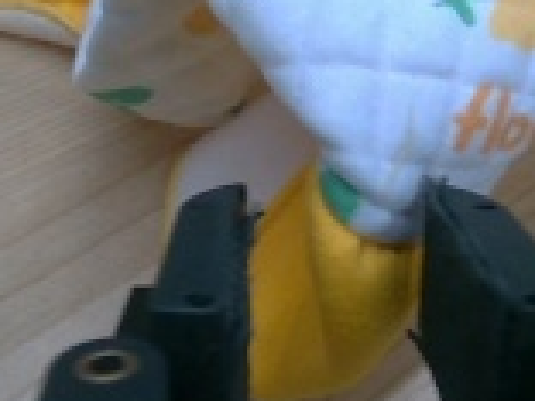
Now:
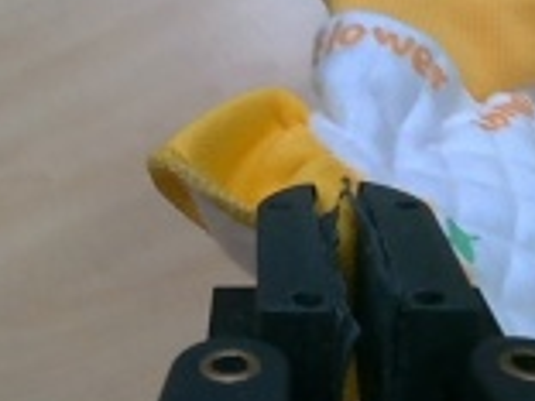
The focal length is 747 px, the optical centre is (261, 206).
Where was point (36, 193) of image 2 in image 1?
out of view
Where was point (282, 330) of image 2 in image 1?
on the gripper
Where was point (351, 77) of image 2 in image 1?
moved
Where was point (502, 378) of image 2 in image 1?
on the gripper
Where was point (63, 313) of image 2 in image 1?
out of view
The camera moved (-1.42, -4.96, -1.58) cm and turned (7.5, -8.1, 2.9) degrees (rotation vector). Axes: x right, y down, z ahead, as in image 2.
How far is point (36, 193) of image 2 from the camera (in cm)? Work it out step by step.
Match in image 1: out of view, so can't triangulate
Estimated depth ≈ 24.7 cm
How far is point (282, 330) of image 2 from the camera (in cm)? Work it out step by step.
Match in image 1: it moves with the camera, so can't triangulate
Estimated depth ≈ 7.4 cm
